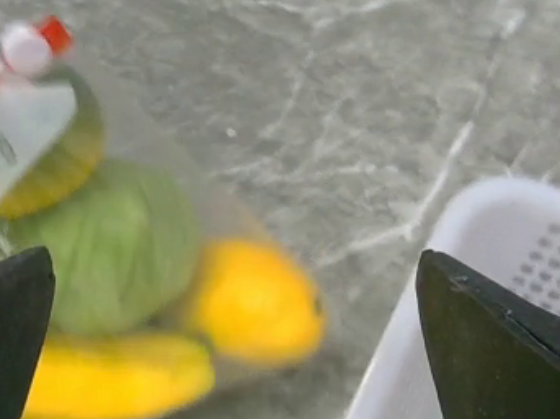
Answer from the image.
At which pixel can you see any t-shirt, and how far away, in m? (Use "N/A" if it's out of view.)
N/A
Point to a yellow oval fruit, then give the depth in m. (Use "N/A" if it's out of view.)
248,300, 0.295 metres
